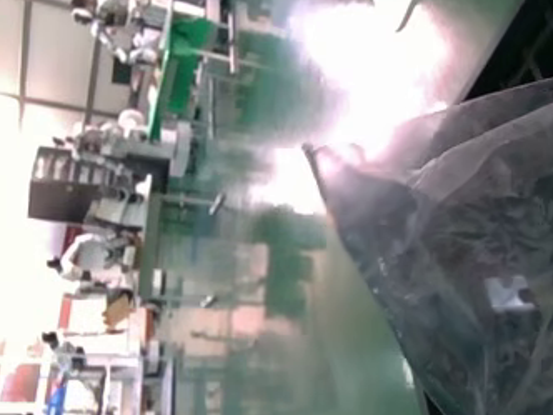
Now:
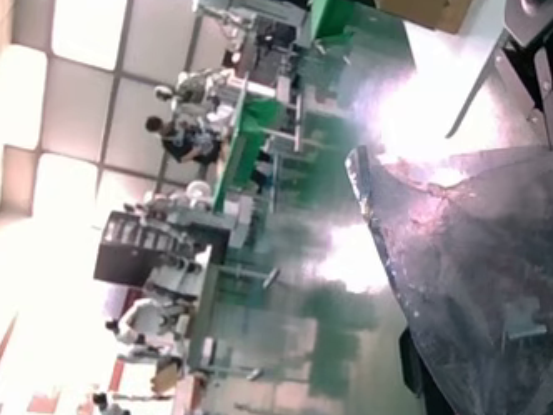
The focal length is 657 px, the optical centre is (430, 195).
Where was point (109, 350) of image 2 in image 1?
[53, 290]
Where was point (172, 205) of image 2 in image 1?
[105, 136]
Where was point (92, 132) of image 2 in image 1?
[7, 63]
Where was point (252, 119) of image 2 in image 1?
[182, 40]
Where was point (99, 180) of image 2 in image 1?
[21, 114]
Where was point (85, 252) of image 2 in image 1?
[15, 191]
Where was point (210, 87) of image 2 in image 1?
[133, 8]
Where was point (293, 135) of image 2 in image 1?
[228, 56]
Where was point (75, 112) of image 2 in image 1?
out of view
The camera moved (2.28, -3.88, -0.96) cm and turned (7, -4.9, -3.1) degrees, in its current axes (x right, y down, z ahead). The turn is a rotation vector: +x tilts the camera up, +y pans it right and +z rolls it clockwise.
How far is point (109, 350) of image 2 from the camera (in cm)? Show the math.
Match in image 1: (53, 290)
Lens distortion: small
Without the rotation = (53, 290) rotated by (-7, 4.9, 3.1) degrees = (110, 349)
Shift in x = 110 - 109 = 1 px, too small to triangulate
Depth: about 800.7 cm
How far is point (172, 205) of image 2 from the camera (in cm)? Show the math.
Match in image 1: (105, 136)
Lens distortion: small
Without the rotation = (105, 136) rotated by (-7, 4.9, 3.1) degrees = (175, 202)
Shift in x = 175 - 172 = 3 px, too small to triangulate
Depth: about 734.0 cm
